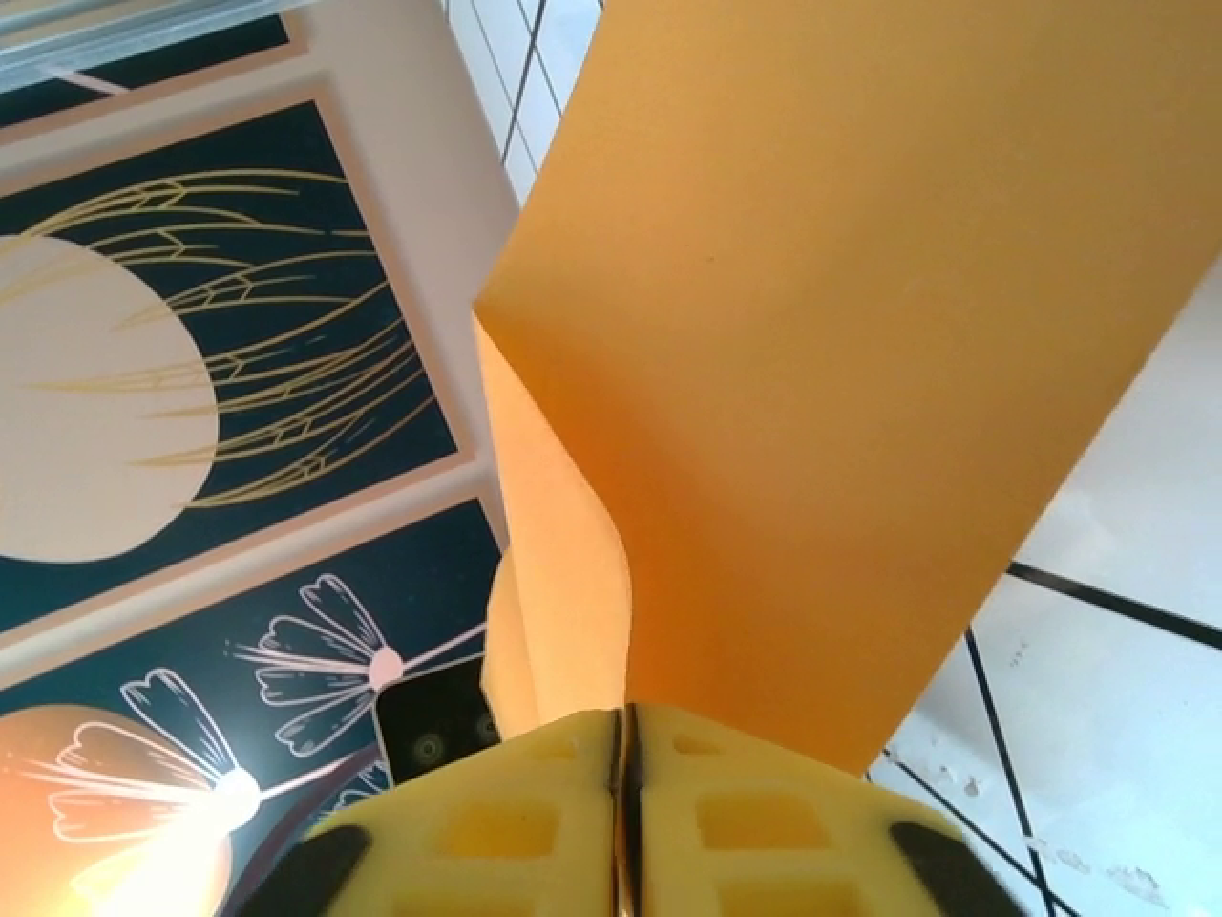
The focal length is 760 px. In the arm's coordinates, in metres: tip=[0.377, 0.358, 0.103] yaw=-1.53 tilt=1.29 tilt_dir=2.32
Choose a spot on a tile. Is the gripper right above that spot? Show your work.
Tile: pixel (1131, 526)
Where the gripper would land: (1201, 498)
Gap right in the picture ≈ -0.002 m
Gap up in the picture ≈ -0.015 m
Picture right, in the arm's axes = (cos(yaw), sin(yaw)) = (cos(-1.53), sin(-1.53)) = (0.041, -0.999)
Picture up, in the arm's axes = (-sin(yaw), cos(yaw)) = (0.999, 0.041)
Move = gap right * picture right + gap up * picture up = -0.002 * (0.041, -0.999) + (-0.015) * (0.999, 0.041) = (-0.015, 0.001) m
New position = tip + move = (0.377, 0.358) + (-0.015, 0.001) = (0.362, 0.359) m
Length of the move = sqrt((-0.015)^2 + 0.001^2) = 0.015 m
Lined up (within 0.02 m)? 0.015 < 0.02, so yes
